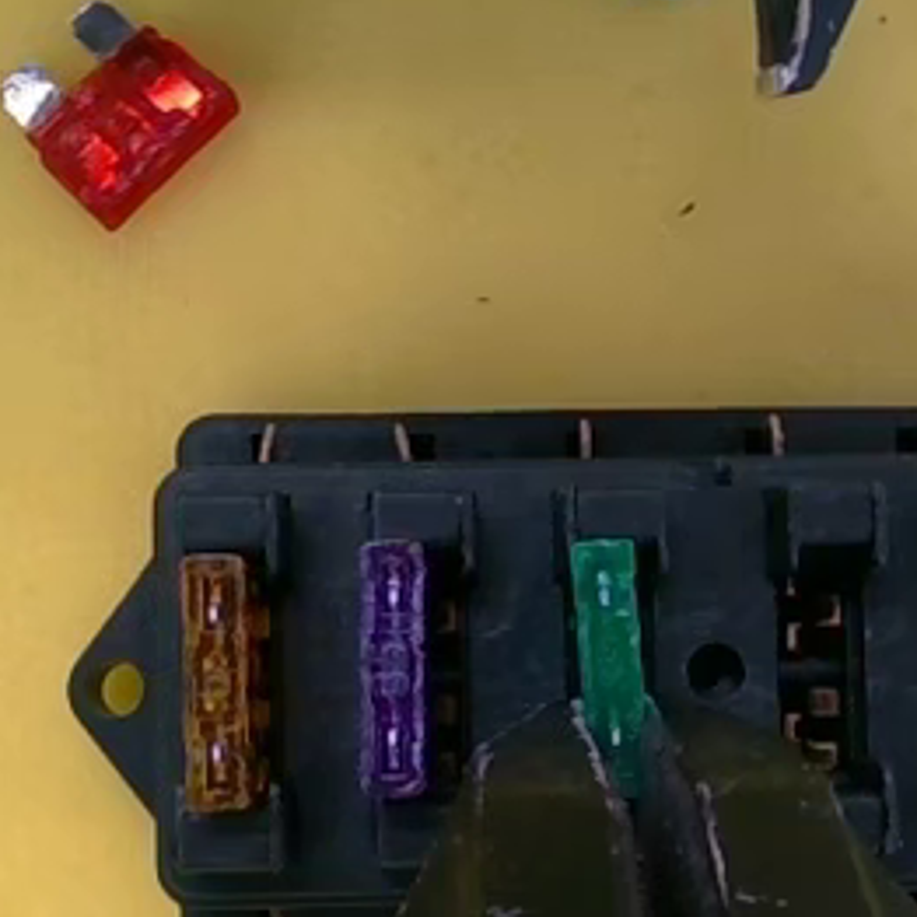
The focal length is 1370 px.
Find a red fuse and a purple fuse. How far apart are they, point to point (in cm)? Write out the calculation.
Red fuse: at (148, 106), depth ≈ 13.5 cm
Purple fuse: at (397, 708), depth ≈ 11.3 cm
Gap across the image ≈ 6.5 cm
Depth gap = 13.5 - 11.3 = 2.2 cm
Total distance = √(gap across the image² + depth gap²) = √(6.5² + 2.2²) = 6.9 cm
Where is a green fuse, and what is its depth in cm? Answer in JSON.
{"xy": [607, 614], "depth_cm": 11.1}
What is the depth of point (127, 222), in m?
0.140
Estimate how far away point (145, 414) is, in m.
0.139
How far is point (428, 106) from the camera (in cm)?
14.4
